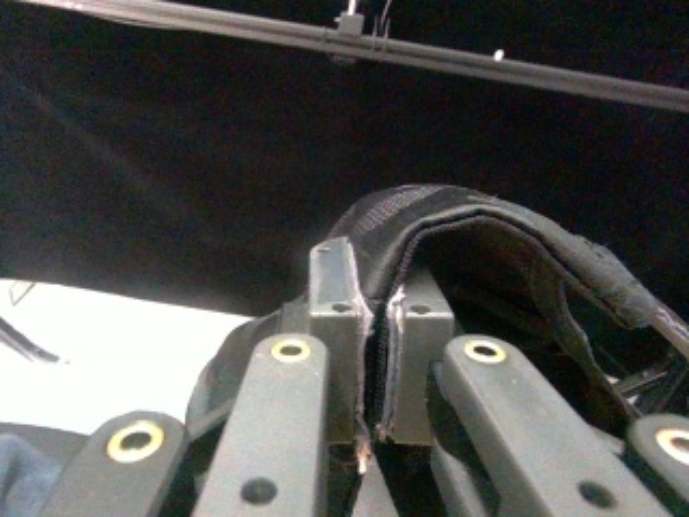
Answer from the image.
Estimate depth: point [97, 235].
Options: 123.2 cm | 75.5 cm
123.2 cm

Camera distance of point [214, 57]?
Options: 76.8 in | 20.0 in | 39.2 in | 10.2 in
39.2 in

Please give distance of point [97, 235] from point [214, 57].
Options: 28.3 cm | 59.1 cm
59.1 cm

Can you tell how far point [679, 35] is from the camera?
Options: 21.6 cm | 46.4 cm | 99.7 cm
99.7 cm

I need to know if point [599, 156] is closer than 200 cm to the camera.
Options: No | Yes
Yes

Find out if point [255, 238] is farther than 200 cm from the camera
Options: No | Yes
No

